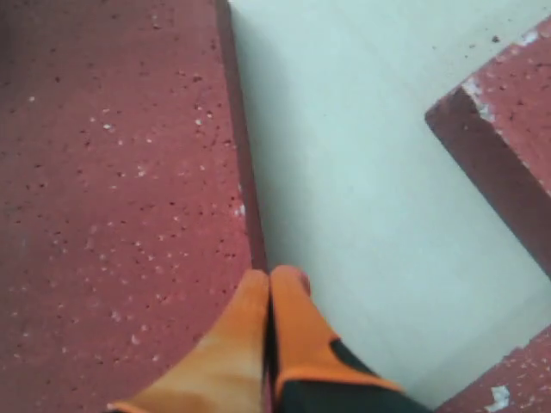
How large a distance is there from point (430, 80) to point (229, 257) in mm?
126

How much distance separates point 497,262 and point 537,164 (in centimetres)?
6.3

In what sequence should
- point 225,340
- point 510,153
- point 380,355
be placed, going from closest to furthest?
1. point 225,340
2. point 510,153
3. point 380,355

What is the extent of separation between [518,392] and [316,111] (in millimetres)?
143

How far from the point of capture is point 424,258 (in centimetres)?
19.6

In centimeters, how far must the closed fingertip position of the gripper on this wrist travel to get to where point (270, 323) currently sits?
2.2

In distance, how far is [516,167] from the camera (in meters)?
0.153

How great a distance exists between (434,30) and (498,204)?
0.280 ft

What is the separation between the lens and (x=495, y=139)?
0.502 feet

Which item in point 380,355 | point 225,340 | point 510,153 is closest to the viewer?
point 225,340

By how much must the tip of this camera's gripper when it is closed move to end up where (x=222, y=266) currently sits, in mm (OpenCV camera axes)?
(-18, -3, 35)

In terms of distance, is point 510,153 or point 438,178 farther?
point 438,178

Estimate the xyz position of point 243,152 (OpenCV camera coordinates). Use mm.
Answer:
(-13, -15, 179)

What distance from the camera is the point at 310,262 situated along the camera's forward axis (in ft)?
0.655

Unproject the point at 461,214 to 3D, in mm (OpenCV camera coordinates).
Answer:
(86, 12, 195)

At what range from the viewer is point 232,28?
205mm

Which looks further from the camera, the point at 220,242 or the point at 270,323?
the point at 220,242

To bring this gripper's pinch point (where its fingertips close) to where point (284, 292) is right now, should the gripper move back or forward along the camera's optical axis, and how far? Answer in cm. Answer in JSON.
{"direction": "back", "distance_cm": 2.0}

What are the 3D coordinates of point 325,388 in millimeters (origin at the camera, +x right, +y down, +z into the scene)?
(8, 31, 65)

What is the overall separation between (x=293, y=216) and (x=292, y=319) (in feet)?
0.374

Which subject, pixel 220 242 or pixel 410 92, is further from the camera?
pixel 410 92

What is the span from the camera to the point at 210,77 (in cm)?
16.3

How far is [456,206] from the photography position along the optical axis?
19.6 centimetres

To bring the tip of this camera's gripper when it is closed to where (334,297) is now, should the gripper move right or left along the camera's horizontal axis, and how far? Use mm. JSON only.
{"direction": "right", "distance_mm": 29}

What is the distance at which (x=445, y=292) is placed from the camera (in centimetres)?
19.4

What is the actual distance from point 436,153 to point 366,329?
8.7 centimetres

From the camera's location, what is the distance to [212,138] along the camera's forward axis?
0.161 m
